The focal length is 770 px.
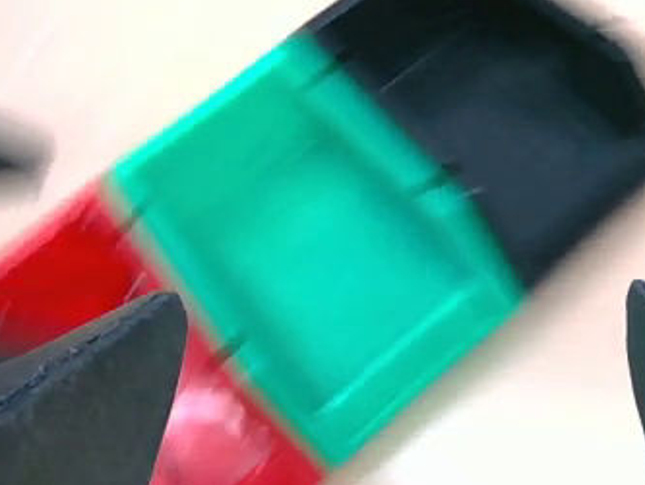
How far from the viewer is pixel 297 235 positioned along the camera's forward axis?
1.442 feet

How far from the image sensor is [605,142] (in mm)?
412

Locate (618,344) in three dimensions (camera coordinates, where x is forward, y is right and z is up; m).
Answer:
(0.369, 0.148, -0.051)

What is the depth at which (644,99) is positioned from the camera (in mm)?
358

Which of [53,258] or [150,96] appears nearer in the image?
[53,258]

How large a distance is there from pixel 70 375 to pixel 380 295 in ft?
1.014

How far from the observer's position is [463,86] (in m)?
0.454

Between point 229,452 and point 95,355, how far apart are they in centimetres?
29.2

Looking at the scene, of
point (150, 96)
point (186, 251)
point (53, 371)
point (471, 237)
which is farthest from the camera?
point (150, 96)

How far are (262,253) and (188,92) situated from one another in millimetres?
133

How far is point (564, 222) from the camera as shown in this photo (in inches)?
14.10

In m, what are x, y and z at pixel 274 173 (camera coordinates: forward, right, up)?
(0.458, -0.027, 0.041)

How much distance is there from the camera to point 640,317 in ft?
0.447

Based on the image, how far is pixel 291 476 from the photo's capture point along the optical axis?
34.9 cm

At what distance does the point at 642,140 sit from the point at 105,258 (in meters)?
0.283

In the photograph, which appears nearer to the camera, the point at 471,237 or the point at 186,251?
the point at 471,237

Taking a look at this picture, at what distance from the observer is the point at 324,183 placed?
0.449 meters

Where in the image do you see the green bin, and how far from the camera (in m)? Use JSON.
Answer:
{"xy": [310, 251], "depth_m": 0.433}
